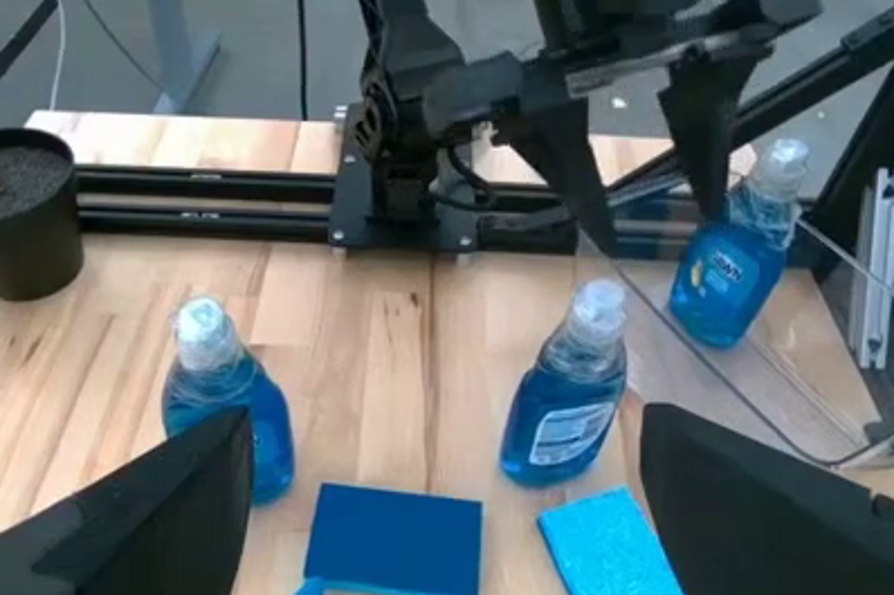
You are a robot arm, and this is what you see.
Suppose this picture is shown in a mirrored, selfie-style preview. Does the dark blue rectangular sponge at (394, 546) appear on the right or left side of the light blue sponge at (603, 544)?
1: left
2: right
2
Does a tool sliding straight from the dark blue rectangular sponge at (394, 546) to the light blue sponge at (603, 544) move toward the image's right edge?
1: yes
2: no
1
